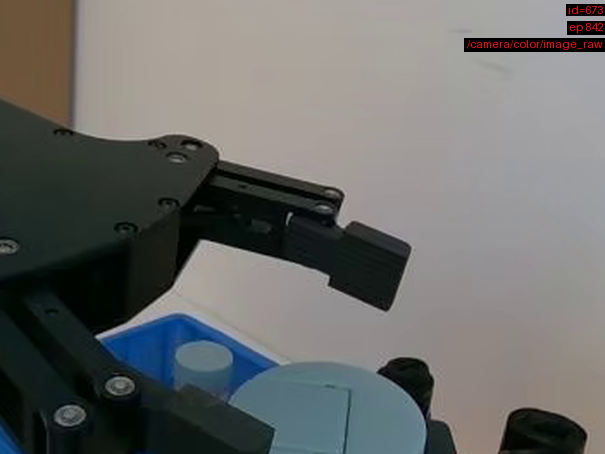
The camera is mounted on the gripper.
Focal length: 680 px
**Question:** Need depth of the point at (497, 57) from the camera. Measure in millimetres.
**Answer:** Looks like 533 mm.

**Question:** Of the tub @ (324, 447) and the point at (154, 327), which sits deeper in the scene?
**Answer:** The point at (154, 327).

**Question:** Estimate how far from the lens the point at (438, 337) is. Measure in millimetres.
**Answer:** Somewhere near 613 mm.

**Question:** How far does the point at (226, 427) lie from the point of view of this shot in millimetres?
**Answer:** It's about 131 mm away.

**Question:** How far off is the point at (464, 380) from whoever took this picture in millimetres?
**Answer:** Close to 604 mm.

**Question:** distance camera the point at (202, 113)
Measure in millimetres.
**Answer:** Somewhere near 764 mm.

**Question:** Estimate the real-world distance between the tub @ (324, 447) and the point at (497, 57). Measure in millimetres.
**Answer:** The distance is about 458 mm.

